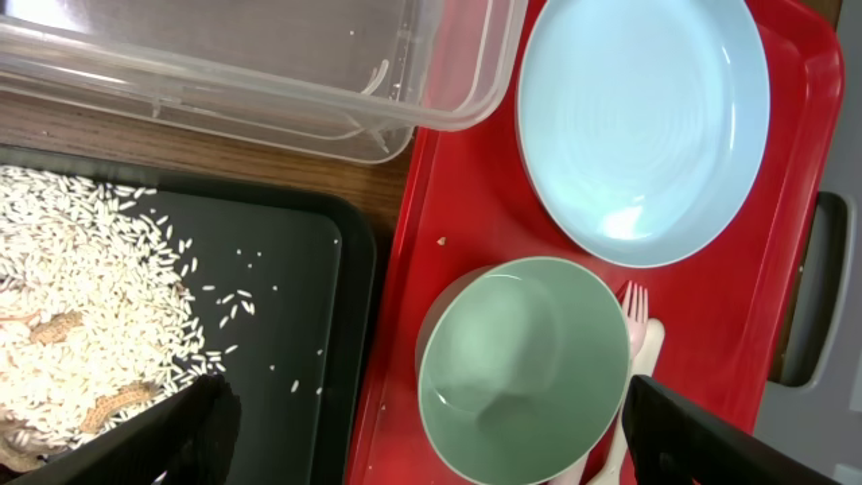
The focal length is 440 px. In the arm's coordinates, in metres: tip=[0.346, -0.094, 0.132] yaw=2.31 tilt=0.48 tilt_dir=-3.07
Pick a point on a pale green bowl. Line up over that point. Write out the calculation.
Pale green bowl: at (521, 349)
Where the gripper would land: (354, 295)
Offset right in the image ≈ 0.105 m
Offset up in the image ≈ -0.045 m
Image right, in the arm's axes = (cos(yaw), sin(yaw)) = (cos(2.31), sin(2.31)) = (-0.674, 0.739)
Image up, in the arm's axes = (-sin(yaw), cos(yaw)) = (-0.739, -0.674)
Move = offset right · image right + offset up · image up = 0.105 · (-0.674, 0.739) + (-0.045) · (-0.739, -0.674) = (-0.038, 0.108) m
New position = tip + move = (0.346, -0.094) + (-0.038, 0.108) = (0.308, 0.014) m
Length of the move = √((-0.038)² + 0.108²) = 0.114 m
Lined up before the move (within 0.02 m)? 0.114 ≥ 0.02, so no
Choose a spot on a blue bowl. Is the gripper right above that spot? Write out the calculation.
Blue bowl: at (644, 85)
Where the gripper would land: (354, 295)
Offset right in the image ≈ 0.184 m
Offset up in the image ≈ 0.118 m
Image right, in the arm's axes = (cos(yaw), sin(yaw)) = (cos(2.31), sin(2.31)) = (-0.674, 0.739)
Image up, in the arm's axes = (-sin(yaw), cos(yaw)) = (-0.739, -0.674)
Move = offset right · image right + offset up · image up = 0.184 · (-0.674, 0.739) + 0.118 · (-0.739, -0.674) = (-0.211, 0.056) m
New position = tip + move = (0.346, -0.094) + (-0.211, 0.056) = (0.135, -0.038) m
Length of the move = √((-0.211)² + 0.056²) = 0.218 m
Lined up (within 0.02 m)? 0.218 ≥ 0.02, so no
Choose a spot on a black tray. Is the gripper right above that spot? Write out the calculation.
Black tray: at (306, 229)
Where the gripper would land: (354, 295)
Offset right in the image ≈ -0.020 m
Offset up in the image ≈ 0.029 m
Image right, in the arm's axes = (cos(yaw), sin(yaw)) = (cos(2.31), sin(2.31)) = (-0.674, 0.739)
Image up, in the arm's axes = (-sin(yaw), cos(yaw)) = (-0.739, -0.674)
Move = offset right · image right + offset up · image up = -0.020 · (-0.674, 0.739) + 0.029 · (-0.739, -0.674) = (-0.008, -0.034) m
New position = tip + move = (0.346, -0.094) + (-0.008, -0.034) = (0.338, -0.128) m
Length of the move = √((-0.008)² + (-0.034)²) = 0.035 m
Lined up (within 0.02 m)? 0.035 ≥ 0.02, so no
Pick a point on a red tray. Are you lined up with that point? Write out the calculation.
Red tray: at (719, 294)
Where the gripper would land: (354, 295)
Offset right in the image ≈ 0.266 m
Offset up in the image ≈ -0.020 m
Image right, in the arm's axes = (cos(yaw), sin(yaw)) = (cos(2.31), sin(2.31)) = (-0.674, 0.739)
Image up, in the arm's axes = (-sin(yaw), cos(yaw)) = (-0.739, -0.674)
Move = offset right · image right + offset up · image up = 0.266 · (-0.674, 0.739) + (-0.020) · (-0.739, -0.674) = (-0.165, 0.210) m
New position = tip + move = (0.346, -0.094) + (-0.165, 0.210) = (0.181, 0.116) m
Length of the move = √((-0.165)² + 0.210²) = 0.267 m
Lined up (within 0.02 m)? 0.267 ≥ 0.02, so no
